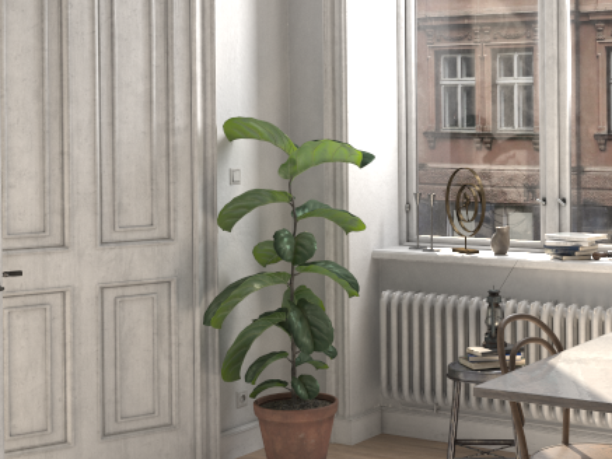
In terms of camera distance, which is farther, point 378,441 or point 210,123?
point 378,441

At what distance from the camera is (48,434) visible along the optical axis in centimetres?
560

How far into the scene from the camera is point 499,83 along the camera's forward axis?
20.3ft

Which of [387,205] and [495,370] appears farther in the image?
[387,205]

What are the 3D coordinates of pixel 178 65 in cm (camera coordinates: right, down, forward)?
(-58, -76, 574)

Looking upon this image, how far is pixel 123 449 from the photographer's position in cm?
576

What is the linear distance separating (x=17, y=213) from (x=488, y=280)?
7.28ft

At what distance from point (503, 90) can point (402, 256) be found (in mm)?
982

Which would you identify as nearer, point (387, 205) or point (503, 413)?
point (503, 413)

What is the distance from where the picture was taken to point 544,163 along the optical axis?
6.06 meters

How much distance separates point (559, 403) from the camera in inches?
147

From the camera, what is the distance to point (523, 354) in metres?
5.79

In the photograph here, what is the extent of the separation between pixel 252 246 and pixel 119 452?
1147 millimetres

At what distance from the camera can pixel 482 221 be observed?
6.02 metres

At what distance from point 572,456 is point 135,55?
8.78 ft

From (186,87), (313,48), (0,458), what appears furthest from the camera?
(313,48)

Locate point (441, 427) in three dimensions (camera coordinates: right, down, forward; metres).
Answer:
(0.68, 0.99, 6.27)

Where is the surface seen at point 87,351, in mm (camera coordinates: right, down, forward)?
(-947, 529, 5635)

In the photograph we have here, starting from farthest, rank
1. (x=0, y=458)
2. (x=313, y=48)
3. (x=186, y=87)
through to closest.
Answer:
(x=313, y=48)
(x=186, y=87)
(x=0, y=458)

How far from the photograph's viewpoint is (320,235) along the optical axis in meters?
6.30

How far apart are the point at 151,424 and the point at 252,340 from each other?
0.58 metres

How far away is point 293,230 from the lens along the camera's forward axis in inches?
252

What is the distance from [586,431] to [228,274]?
1837mm
